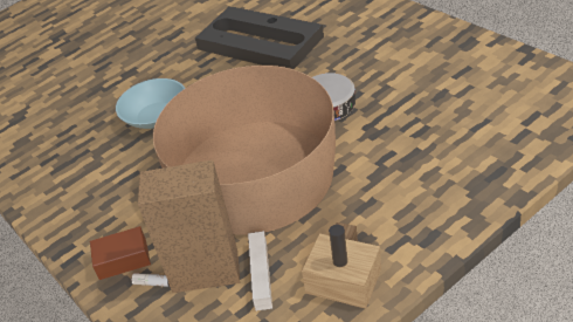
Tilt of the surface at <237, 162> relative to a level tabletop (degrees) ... 0
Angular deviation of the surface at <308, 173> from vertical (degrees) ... 2
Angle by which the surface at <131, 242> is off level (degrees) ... 0
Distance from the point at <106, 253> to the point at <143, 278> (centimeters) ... 6.2
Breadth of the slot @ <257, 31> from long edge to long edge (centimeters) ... 3.8
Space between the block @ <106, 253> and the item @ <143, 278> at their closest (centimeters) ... 1.5
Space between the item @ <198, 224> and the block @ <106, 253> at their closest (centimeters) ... 3.1
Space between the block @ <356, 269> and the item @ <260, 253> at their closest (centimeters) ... 4.2
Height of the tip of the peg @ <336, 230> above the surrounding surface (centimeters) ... 5.6
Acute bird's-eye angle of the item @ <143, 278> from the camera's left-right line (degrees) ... 9
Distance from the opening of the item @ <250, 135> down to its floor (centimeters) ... 10.0
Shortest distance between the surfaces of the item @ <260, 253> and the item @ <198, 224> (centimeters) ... 1.8
